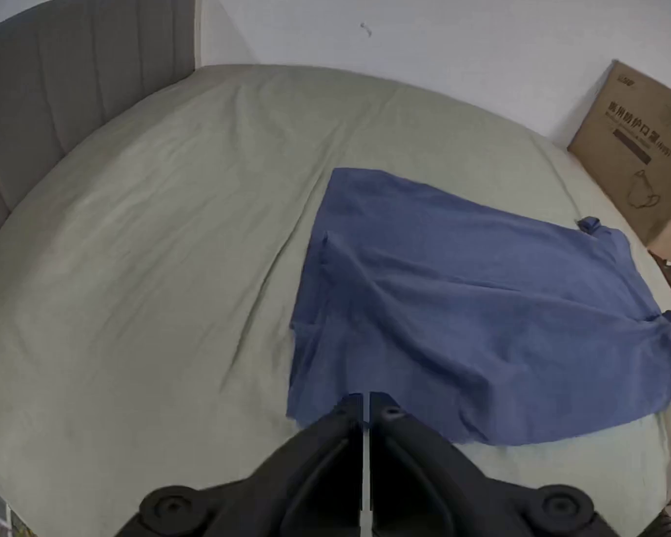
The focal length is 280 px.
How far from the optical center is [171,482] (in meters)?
0.12

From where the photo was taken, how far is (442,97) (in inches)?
29.51

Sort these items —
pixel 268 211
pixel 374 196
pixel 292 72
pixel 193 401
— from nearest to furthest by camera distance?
1. pixel 193 401
2. pixel 268 211
3. pixel 374 196
4. pixel 292 72

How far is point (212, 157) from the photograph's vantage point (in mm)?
345

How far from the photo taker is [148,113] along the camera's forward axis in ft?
1.50

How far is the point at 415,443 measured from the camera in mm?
66

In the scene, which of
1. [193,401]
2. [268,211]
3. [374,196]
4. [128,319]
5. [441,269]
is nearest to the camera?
[193,401]

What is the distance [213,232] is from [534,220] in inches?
17.00

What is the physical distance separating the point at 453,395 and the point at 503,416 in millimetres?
45

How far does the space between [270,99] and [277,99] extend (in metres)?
0.01

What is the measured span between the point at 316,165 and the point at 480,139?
437mm

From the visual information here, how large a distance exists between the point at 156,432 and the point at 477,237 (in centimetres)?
35.3

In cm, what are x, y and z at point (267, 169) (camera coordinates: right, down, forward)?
(-8.8, -12.5, 33.4)

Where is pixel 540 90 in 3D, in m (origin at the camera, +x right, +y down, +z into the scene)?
(0.730, -0.681, 0.694)

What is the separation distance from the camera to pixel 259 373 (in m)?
0.18

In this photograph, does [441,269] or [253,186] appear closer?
[441,269]

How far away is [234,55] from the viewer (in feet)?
2.50

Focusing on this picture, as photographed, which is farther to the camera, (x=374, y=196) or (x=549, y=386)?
(x=374, y=196)

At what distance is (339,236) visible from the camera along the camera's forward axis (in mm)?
268

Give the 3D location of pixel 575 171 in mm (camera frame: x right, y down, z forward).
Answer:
(763, -332, 633)

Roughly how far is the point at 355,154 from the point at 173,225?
0.26 m

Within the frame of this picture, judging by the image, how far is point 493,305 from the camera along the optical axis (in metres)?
0.22
